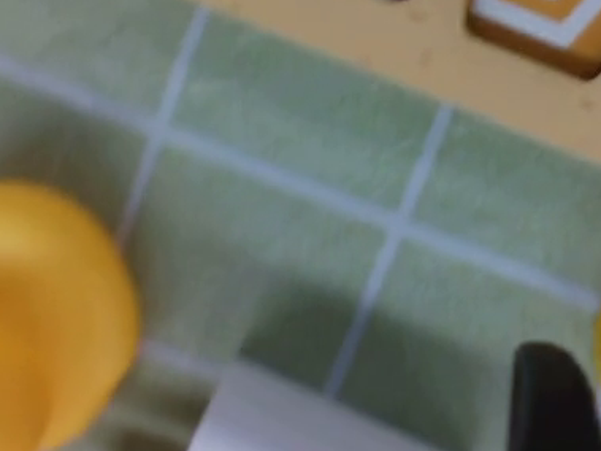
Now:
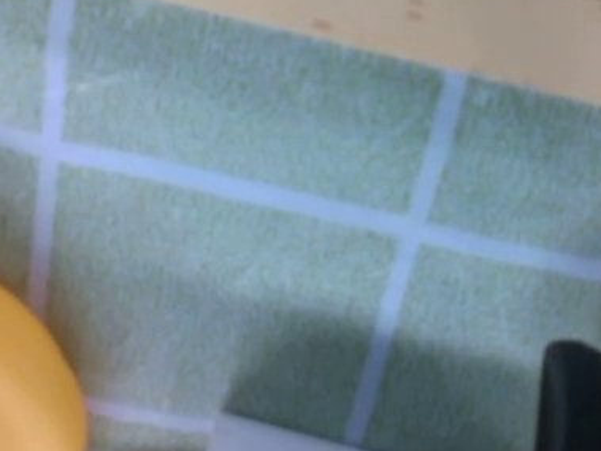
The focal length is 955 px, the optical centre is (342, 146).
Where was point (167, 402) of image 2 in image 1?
[194, 346]
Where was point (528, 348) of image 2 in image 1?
[469, 331]
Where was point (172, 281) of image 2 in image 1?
[220, 243]
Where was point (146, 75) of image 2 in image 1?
[238, 85]
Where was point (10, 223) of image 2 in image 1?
[114, 182]
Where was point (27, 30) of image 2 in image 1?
[165, 44]
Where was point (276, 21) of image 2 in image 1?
[336, 53]
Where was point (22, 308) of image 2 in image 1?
[111, 243]
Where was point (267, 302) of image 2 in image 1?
[286, 269]
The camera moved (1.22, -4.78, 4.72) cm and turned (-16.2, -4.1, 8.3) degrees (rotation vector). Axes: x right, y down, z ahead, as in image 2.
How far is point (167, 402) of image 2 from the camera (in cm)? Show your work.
In image 1: (194, 346)
Lens distortion: small
Corrected for the turn = (194, 346) rotated by (16.2, 4.1, -8.3) degrees = (276, 87)
Parallax in y = 87 - 402 = -315 px
Pixels from centre = 87 - 146 = -59 px
Depth = (focal length · move down - pixels from centre · move ahead) / parallax = (955 · (-4.78) - (-59) · 4.72) / (-315) = (-4564.9 - (-278.48)) / (-315) = -4286.42 / (-315) = 13.6 cm
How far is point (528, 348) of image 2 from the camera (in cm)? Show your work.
In image 1: (469, 331)
Lens distortion: small
Corrected for the turn = (469, 331) rotated by (16.2, 4.1, -8.3) degrees = (544, 35)
Parallax in y = 35 - 348 = -313 px
Pixels from centre = 35 - 146 = -111 px
Depth = (focal length · move down - pixels from centre · move ahead) / parallax = (955 · (-4.78) - (-111) · 4.72) / (-313) = (-4564.9 - (-523.92)) / (-313) = -4040.98 / (-313) = 12.9 cm
